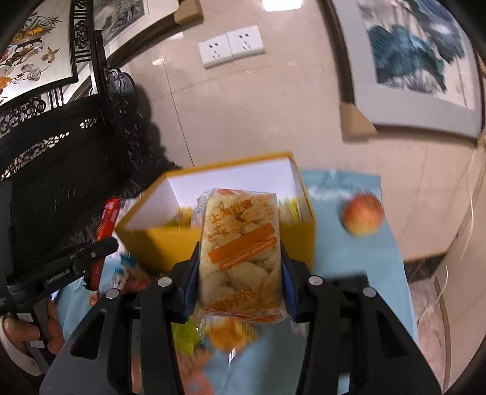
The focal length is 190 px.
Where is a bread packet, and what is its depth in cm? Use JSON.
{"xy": [240, 270], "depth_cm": 8.9}
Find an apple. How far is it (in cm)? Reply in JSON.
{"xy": [363, 211], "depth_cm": 26.3}
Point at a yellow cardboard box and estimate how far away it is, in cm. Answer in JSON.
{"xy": [157, 246], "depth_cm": 26.4}
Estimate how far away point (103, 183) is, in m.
0.465
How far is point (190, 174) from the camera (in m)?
0.446
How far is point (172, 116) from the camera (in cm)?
52.6
